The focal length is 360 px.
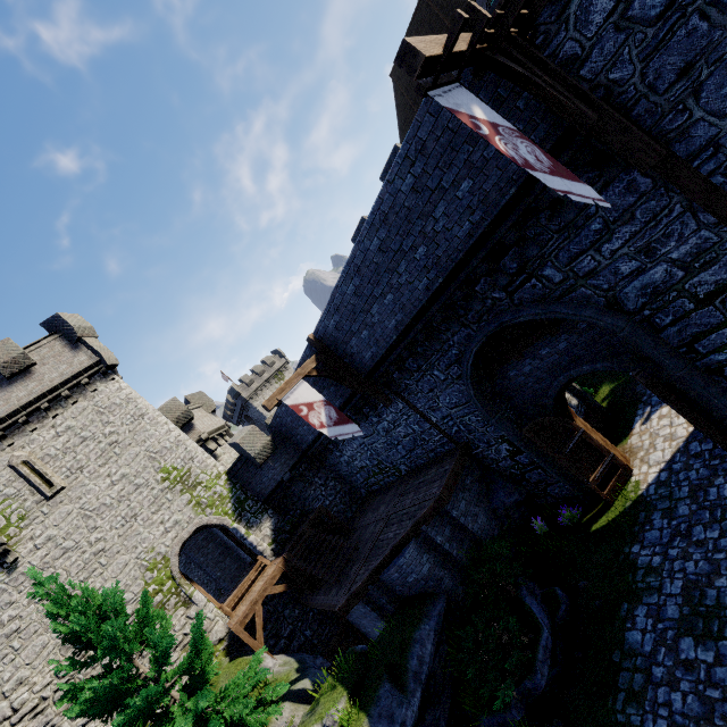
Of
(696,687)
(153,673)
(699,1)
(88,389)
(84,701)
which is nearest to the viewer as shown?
(699,1)

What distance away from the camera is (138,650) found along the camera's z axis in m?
9.55

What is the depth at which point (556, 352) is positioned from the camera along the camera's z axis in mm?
10586

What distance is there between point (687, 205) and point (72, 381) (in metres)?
24.9

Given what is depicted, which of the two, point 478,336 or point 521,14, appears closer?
point 521,14

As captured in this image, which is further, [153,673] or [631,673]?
[153,673]

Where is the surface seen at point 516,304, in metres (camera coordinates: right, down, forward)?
(3.91, -1.50, 9.31)

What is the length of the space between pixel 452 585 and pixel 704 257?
437 inches

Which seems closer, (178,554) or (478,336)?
(478,336)

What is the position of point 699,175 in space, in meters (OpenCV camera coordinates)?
(5.66, -3.17, 6.13)

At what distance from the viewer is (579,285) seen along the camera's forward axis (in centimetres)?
823

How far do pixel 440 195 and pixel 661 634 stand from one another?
1024 centimetres

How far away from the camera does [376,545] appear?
13.8 m

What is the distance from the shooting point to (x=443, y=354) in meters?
11.6

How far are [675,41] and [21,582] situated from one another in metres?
25.3

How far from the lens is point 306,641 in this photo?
1680 centimetres

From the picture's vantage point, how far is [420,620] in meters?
10.7

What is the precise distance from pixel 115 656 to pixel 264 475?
1101 centimetres

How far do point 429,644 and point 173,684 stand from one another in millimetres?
7147

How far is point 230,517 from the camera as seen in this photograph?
19.0m

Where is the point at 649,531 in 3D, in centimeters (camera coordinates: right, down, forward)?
(755, 443, 961)

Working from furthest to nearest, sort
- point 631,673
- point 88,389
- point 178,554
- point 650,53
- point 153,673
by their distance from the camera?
point 88,389, point 178,554, point 153,673, point 631,673, point 650,53

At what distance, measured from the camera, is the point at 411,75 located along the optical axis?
13.7 feet
